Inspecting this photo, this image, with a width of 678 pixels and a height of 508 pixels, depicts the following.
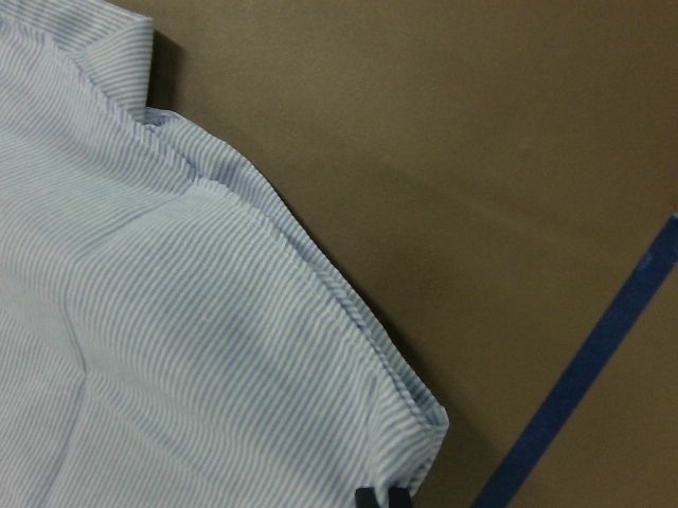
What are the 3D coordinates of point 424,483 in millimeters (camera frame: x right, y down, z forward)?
(33, 91, 192)

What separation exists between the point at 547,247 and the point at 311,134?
4.07 inches

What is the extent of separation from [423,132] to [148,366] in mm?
136

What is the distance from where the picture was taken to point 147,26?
21.3cm

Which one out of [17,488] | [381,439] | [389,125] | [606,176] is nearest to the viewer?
[381,439]

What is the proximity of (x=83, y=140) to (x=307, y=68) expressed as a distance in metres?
0.103

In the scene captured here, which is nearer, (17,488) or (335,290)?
(335,290)

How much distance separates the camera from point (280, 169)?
210 mm

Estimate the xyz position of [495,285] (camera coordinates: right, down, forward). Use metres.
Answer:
(0.059, 0.012, 0.185)

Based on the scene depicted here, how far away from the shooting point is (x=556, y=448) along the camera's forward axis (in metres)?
0.179

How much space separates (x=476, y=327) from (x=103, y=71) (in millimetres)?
193

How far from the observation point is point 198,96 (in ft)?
0.725

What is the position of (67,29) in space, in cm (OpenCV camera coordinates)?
(-12.9, -10.6, 23.1)

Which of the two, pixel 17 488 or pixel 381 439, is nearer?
pixel 381 439

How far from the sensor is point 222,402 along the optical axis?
0.565 feet

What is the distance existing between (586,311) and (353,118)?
0.380ft

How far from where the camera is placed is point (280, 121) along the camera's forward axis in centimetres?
21.0

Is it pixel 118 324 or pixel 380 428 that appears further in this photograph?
pixel 118 324

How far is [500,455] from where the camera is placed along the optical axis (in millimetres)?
184

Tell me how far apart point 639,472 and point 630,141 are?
0.117m

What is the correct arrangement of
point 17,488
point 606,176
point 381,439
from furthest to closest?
1. point 17,488
2. point 606,176
3. point 381,439

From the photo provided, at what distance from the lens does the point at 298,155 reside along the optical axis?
8.17 inches

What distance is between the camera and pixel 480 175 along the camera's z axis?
187 millimetres
